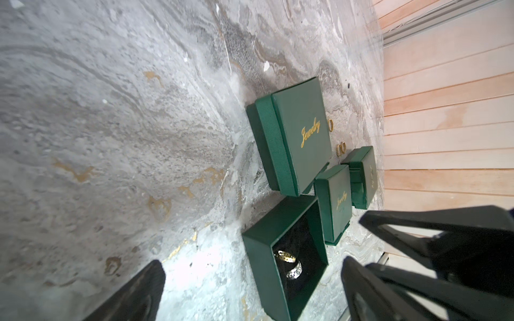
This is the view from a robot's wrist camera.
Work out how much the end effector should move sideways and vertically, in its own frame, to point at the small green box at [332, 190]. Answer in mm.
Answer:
It's 108 millimetres right and 49 millimetres down in the gripper's frame.
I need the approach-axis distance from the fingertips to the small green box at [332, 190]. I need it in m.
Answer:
0.137 metres forward.
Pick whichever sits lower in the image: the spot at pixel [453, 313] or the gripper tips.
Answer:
The spot at pixel [453, 313] is lower in the image.
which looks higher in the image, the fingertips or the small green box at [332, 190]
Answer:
In the image, the small green box at [332, 190] appears higher than the fingertips.
